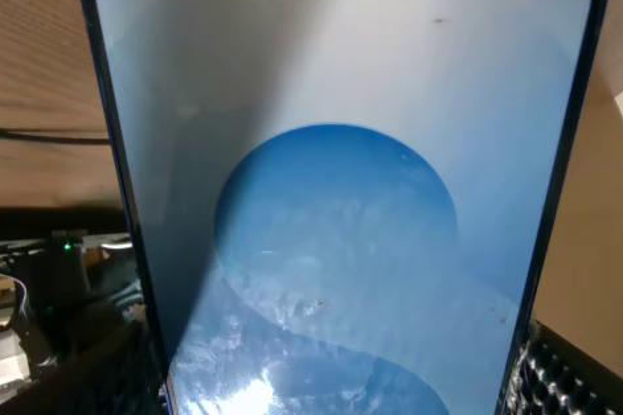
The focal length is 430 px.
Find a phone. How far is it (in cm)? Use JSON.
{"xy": [343, 86], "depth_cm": 6.4}
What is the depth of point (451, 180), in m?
0.070
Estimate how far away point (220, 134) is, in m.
0.068
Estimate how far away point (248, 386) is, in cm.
9.0
